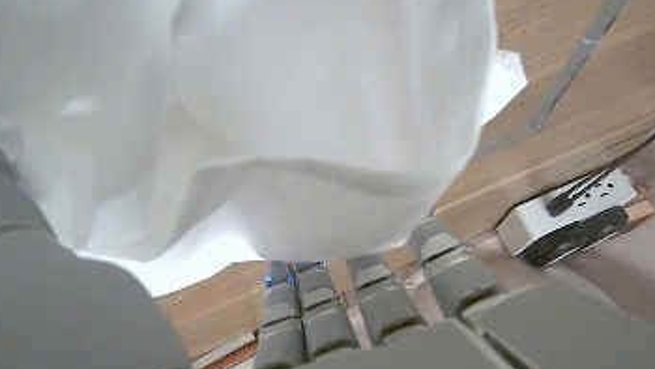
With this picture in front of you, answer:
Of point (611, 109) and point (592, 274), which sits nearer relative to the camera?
point (611, 109)

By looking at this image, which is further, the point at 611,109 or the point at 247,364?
the point at 247,364

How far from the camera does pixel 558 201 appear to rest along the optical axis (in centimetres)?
53.1

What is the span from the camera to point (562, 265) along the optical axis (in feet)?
1.938

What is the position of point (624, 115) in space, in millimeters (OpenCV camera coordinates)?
(273, -54, 440)

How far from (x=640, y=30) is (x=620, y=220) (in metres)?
0.315

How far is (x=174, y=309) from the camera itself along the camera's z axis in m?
0.371

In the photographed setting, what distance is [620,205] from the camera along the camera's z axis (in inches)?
21.98

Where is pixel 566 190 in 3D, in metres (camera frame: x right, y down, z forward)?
(0.285, 0.012, 0.550)

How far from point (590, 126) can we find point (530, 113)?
0.399 ft

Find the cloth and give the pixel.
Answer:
(231,70)

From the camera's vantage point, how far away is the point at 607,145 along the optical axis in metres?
0.504

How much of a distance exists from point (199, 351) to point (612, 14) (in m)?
0.510

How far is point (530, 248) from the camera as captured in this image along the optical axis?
561mm

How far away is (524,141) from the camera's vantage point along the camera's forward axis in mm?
391

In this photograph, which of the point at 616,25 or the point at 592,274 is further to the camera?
the point at 592,274

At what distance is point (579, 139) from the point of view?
17.63 inches

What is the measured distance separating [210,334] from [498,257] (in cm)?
39.4
